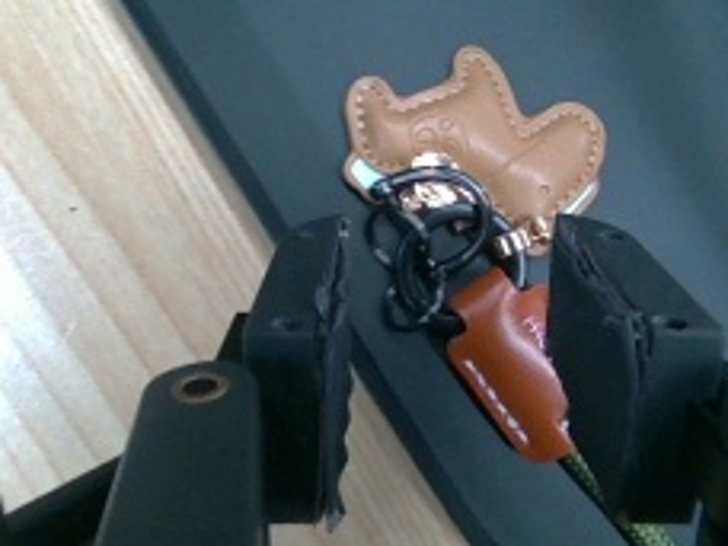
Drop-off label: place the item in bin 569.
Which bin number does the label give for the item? The label says the item goes in bin 569.
distance from camera to the point at <174, 218>? Answer in m. 0.154
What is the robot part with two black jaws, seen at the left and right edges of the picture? Gripper
How far into the scene is the keychain at <467, 164>, counting from the camera? Answer in m. 0.149
How far is the point at <81, 518> from me, looking through this camera? Answer in m. 0.068
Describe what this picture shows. A black gripper is open around a keychain with a tan leather charm, black rings and a reddish-brown leather piece, on a dark surface beside pale wood.
Judging from the image, how far is the point at <81, 518> from the keychain at <467, 164>? Answer in m. 0.106
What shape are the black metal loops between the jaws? Round rings
